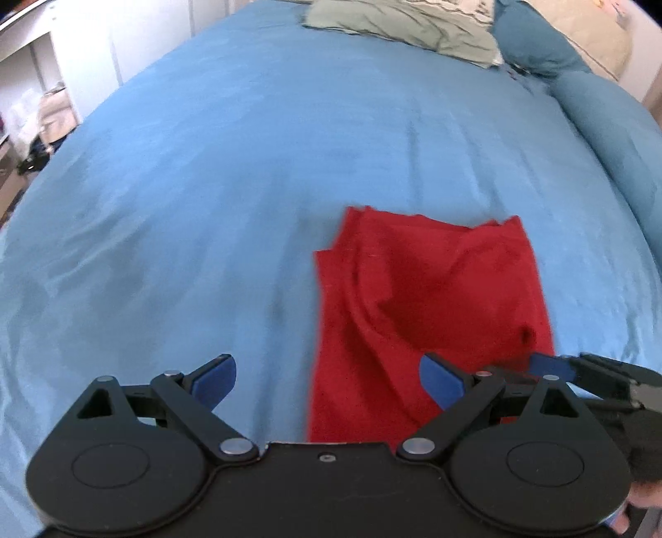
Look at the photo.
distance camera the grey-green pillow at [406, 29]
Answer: About 667 mm
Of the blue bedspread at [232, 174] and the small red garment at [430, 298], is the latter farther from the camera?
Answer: No
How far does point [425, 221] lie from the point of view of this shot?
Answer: About 325 mm
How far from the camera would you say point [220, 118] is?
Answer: About 380 mm
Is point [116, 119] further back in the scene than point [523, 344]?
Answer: Yes
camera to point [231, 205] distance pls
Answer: About 305 mm
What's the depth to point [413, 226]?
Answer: About 315 mm
